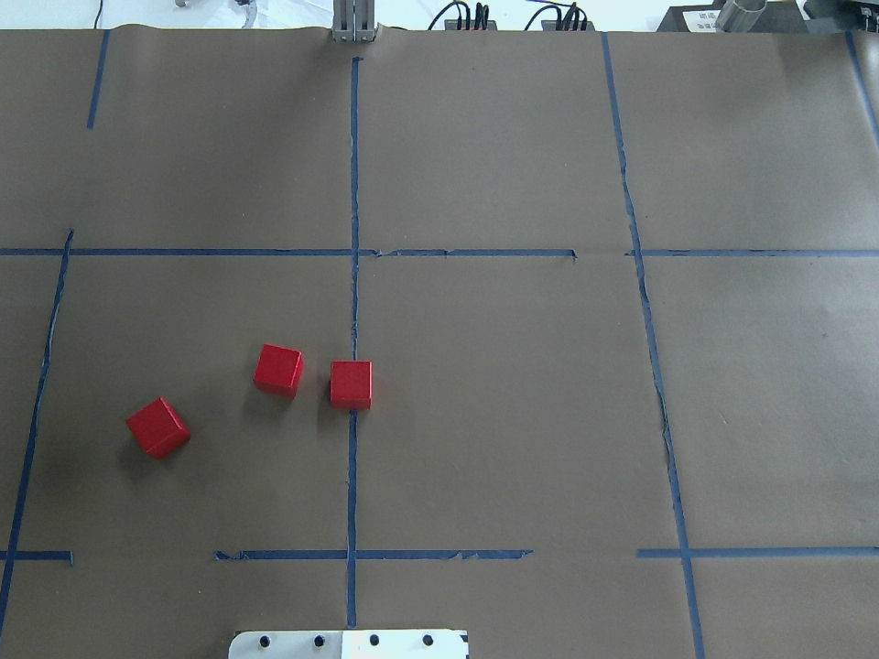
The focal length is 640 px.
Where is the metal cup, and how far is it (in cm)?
(736, 16), 107.1 cm
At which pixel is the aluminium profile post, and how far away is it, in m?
(353, 21), 0.992 m
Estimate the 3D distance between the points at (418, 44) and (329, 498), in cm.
72.1
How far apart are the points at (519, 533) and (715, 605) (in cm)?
23.4
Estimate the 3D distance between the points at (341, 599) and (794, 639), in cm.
51.8
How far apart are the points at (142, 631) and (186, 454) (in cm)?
20.2
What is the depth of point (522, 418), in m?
0.82
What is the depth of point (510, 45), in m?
1.03
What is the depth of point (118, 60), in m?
1.00
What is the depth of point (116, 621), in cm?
72.9
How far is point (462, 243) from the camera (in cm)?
90.0
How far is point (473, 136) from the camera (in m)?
0.97
